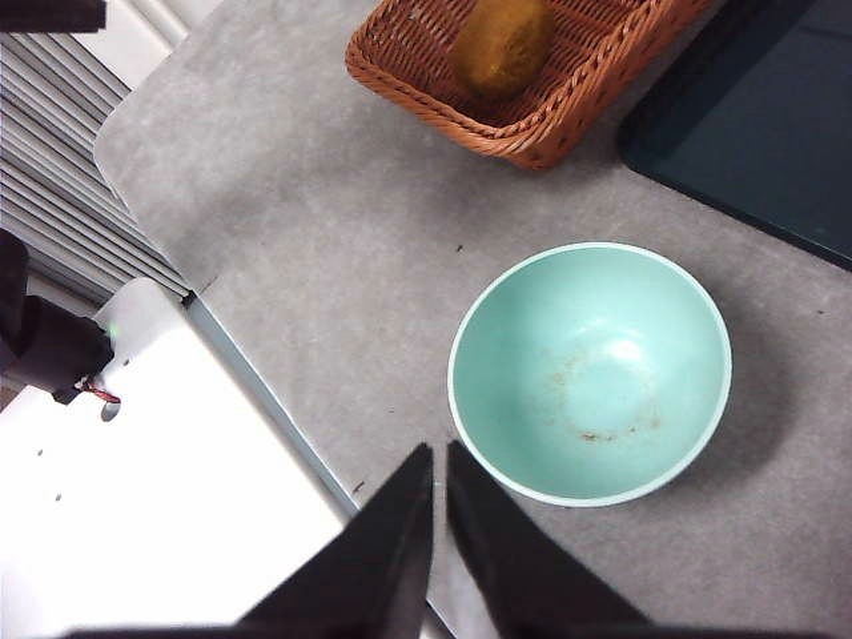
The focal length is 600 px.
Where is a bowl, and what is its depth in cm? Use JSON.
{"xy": [589, 374], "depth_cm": 30.9}
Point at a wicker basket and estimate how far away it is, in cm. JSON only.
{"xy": [559, 100], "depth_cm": 31.7}
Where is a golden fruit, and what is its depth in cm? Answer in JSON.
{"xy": [502, 44], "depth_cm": 36.8}
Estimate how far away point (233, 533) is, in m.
0.352
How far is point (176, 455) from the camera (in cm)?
39.5
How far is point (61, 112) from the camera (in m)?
1.271
